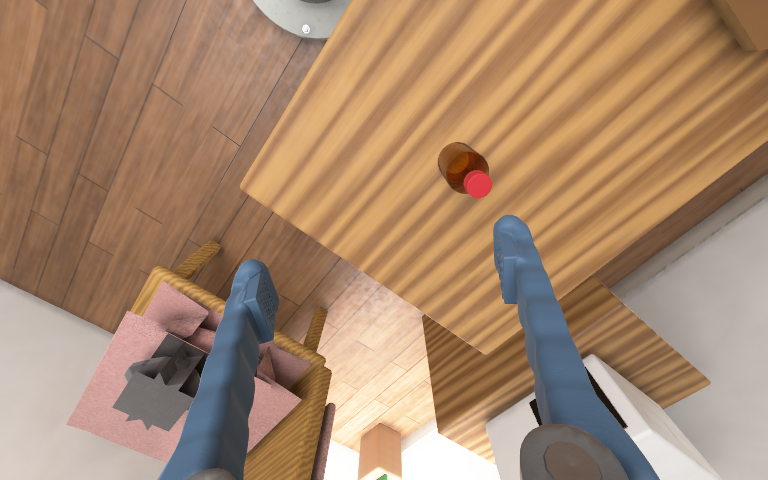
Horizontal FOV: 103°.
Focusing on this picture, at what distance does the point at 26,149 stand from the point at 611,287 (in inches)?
111.45

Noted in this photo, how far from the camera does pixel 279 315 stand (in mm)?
1725

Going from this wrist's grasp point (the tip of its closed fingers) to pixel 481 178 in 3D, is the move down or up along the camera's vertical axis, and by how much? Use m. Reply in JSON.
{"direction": "up", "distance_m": 0.094}

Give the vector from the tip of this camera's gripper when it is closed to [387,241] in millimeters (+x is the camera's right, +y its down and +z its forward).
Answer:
(9, -9, 466)

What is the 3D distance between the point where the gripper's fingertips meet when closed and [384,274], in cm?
50.5

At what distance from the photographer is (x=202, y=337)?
116.6 centimetres

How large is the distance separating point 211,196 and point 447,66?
1294 mm

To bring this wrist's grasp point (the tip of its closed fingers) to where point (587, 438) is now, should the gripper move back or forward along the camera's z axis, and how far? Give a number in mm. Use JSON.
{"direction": "back", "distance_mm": 114}

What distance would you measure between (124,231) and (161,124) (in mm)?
601

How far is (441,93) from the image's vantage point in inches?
20.44

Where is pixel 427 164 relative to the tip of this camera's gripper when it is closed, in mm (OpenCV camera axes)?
(82, -152, 395)

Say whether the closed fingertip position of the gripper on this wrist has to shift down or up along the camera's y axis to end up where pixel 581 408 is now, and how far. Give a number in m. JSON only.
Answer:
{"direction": "down", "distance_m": 0.026}

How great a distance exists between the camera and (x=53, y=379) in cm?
150.4

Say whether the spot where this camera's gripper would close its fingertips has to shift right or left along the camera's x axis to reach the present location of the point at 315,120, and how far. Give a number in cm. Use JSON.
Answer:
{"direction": "left", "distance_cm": 11.9}

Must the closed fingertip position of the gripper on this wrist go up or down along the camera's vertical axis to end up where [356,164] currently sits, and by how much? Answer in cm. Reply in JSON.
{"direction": "up", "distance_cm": 15.3}

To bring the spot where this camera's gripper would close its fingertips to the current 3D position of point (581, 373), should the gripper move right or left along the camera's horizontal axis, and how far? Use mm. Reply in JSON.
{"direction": "right", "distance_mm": 52}

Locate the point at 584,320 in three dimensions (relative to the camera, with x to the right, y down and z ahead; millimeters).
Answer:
(600, 241, 923)

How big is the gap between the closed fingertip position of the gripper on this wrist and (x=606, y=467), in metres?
0.130

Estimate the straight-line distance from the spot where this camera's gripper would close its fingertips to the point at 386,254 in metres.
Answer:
0.480

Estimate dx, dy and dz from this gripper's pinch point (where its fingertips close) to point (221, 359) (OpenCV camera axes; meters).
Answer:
(-0.055, 0.029, -0.069)
